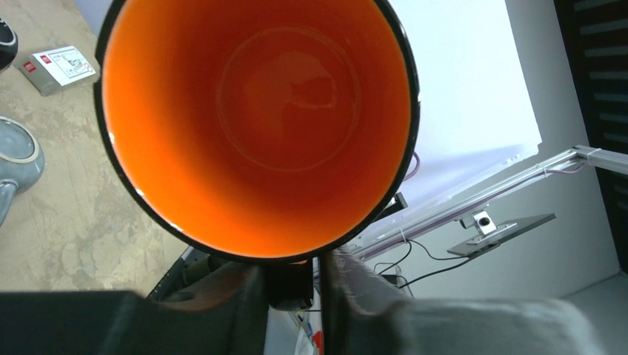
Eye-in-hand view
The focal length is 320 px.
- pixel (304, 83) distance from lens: 14.5 cm
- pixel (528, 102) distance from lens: 90.0 cm
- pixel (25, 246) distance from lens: 36.6 cm
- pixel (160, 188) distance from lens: 9.3 cm
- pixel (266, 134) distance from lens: 14.7 cm
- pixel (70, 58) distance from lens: 53.5 cm
